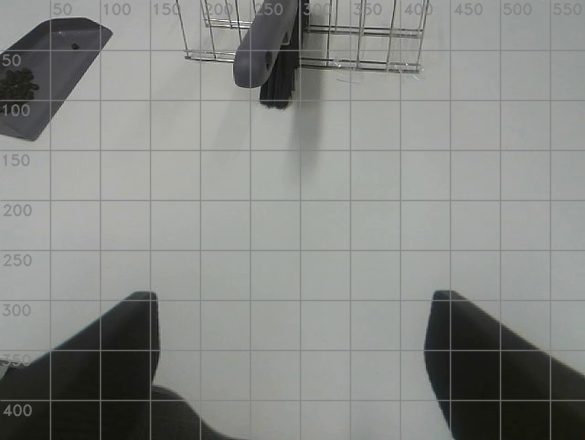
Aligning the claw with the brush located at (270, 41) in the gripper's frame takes 1.3 centimeters left and 6.2 centimeters up.
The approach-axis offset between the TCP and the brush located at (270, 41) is 30.1 centimeters.
